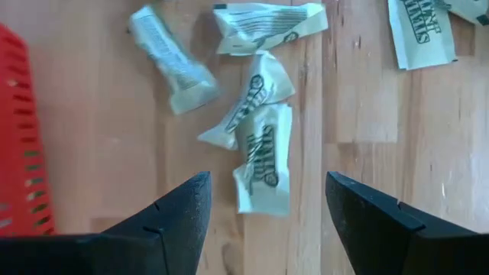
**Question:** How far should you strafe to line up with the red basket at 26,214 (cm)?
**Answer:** left by 11.6 centimeters

